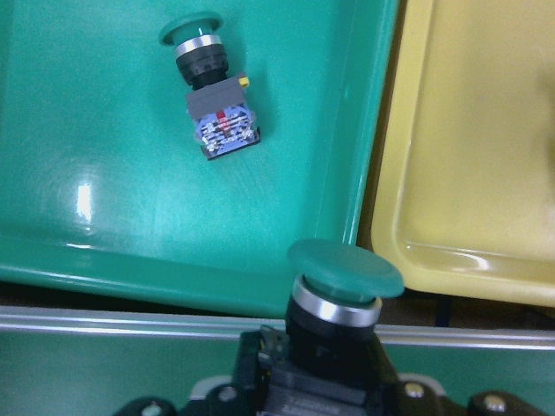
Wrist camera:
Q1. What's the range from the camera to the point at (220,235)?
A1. 265 mm

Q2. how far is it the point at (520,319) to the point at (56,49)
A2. 348 mm

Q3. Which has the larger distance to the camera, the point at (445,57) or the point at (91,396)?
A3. the point at (445,57)

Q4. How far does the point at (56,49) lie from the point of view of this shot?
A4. 251 mm

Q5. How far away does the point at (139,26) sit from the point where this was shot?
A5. 252 mm

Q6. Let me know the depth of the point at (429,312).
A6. 277 mm

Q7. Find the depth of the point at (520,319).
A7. 277 mm

